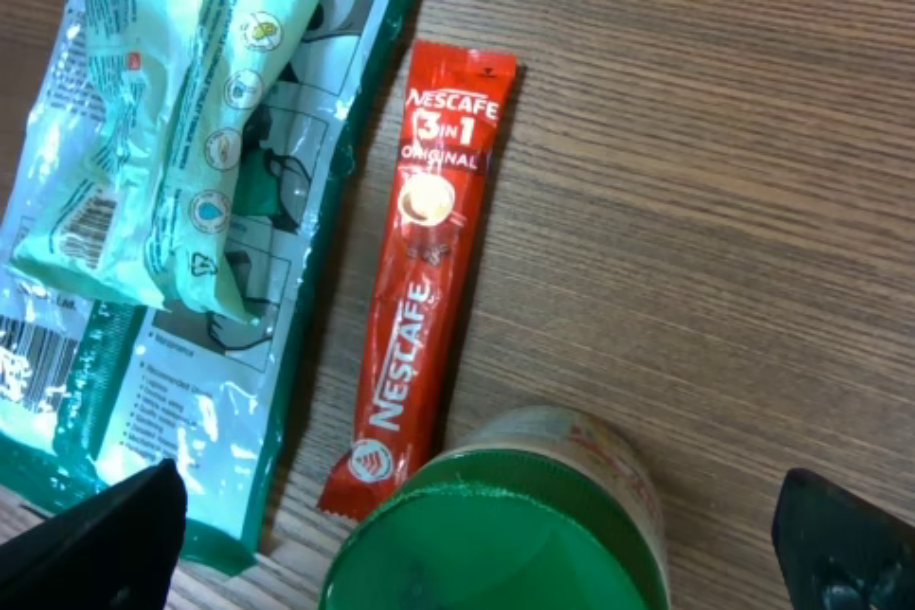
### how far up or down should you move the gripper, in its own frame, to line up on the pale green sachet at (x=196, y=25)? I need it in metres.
up: 0.063

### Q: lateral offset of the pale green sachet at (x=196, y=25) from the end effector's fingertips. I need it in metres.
left: 0.085

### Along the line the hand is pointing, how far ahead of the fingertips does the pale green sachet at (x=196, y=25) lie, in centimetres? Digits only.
12.3

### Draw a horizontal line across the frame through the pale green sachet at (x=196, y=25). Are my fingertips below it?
yes

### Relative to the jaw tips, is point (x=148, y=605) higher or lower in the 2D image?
lower

